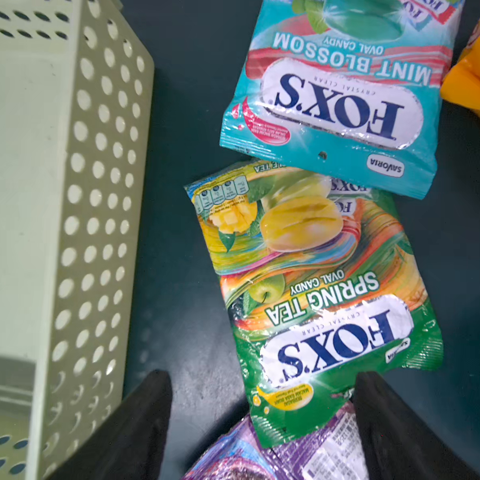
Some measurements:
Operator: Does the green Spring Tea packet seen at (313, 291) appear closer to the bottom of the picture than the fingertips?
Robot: No.
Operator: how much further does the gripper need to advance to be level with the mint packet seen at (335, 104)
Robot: 5 inches in the pointing direction.
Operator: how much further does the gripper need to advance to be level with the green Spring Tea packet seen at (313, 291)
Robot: 3 inches in the pointing direction.
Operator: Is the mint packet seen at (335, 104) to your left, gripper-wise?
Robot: No.
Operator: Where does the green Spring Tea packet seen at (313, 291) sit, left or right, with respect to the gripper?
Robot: For the green Spring Tea packet seen at (313, 291), it's right.
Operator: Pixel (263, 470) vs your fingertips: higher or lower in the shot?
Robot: Pixel (263, 470) is lower in the shot.
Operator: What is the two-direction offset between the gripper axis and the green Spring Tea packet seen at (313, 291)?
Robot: To center the green Spring Tea packet seen at (313, 291) on the tool axis, the gripper moves 1 inch right and 1 inch down.
